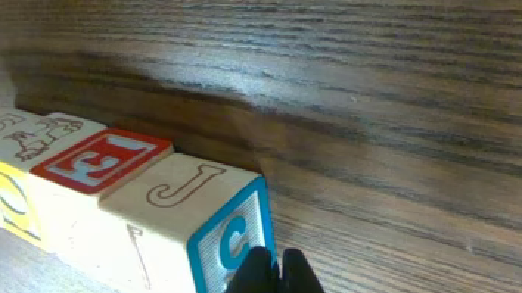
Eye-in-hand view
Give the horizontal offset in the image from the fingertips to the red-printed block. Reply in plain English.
4.5 cm left or so.
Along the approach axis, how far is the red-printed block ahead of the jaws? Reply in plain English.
Close to 4.0 cm.
